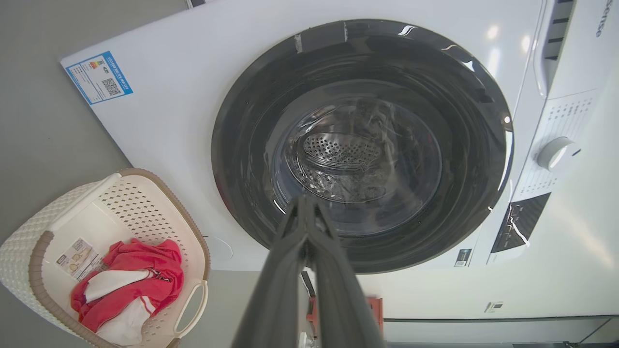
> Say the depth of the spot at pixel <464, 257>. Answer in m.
0.504 metres.
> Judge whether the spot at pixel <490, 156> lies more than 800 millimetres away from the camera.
No.
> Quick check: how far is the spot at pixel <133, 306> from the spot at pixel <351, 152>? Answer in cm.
47.3 centimetres.
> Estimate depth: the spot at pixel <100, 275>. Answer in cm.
38.5 centimetres.
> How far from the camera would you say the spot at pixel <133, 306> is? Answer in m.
0.391 metres.
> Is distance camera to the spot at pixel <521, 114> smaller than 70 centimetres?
Yes.
